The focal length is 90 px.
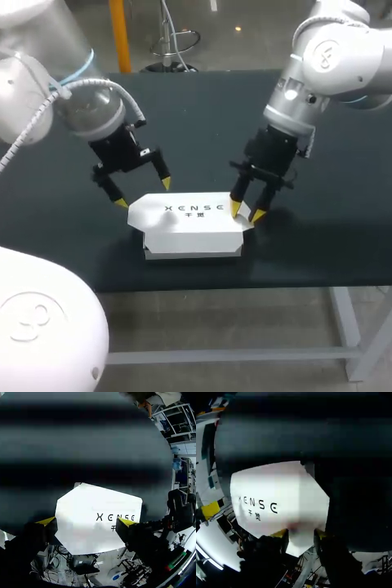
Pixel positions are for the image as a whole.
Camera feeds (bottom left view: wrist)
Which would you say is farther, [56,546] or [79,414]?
[56,546]

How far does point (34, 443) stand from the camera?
134 millimetres

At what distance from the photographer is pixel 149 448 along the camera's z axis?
30.9 cm

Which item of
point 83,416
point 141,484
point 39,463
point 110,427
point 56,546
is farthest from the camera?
point 56,546

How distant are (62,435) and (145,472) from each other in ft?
1.008

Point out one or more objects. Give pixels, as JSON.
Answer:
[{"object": "lid", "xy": [94, 514]}]

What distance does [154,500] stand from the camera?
355 millimetres

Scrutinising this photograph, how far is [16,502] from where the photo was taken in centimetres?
13.0

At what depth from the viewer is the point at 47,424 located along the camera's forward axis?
0.138 metres

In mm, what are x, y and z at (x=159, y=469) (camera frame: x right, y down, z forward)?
(332, -104, 361)

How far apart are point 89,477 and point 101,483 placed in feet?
0.116

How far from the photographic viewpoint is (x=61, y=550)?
0.808 meters

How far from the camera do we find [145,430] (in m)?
0.295

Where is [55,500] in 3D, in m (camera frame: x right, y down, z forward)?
(-0.094, 0.025, 0.174)

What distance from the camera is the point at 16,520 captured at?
13.2 centimetres

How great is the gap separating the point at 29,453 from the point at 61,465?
83 millimetres

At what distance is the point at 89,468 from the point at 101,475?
34 mm

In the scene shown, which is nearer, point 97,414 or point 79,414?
point 79,414
